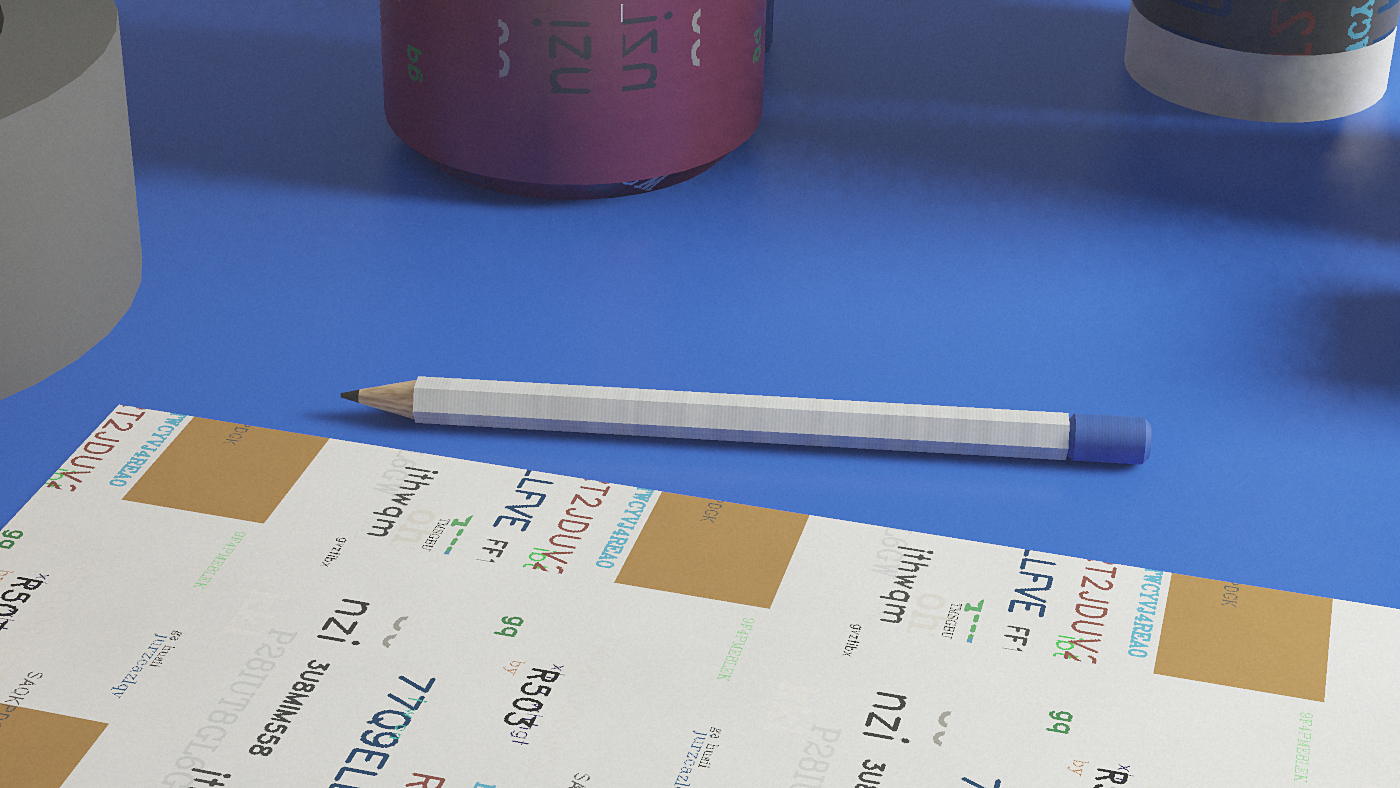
**Question:** Is the pencil near (x=765, y=419) less than 0.79 m out from the lens?
**Answer:** Yep

**Question:** Any idea how far the pencil near (x=765, y=419) is from the surface at (x=284, y=373) in meters?
**Answer:** Approximately 0.084 m.

**Question:** What is the Euclidean distance between the surface at (x=631, y=544) and the surface at (x=122, y=18) in meters?
**Answer:** approx 0.241 m

**Question:** From the camera, how far is the surface at (x=37, y=315) in meters?
**Answer:** 0.415 m, roughly.

**Question:** How far does the camera sit from the surface at (x=631, y=544) in meters?
**Answer:** Around 0.381 m.

**Question:** Would you say the surface at (x=284, y=373) lies more than 0.9 m from where the camera is?
**Answer:** Nope

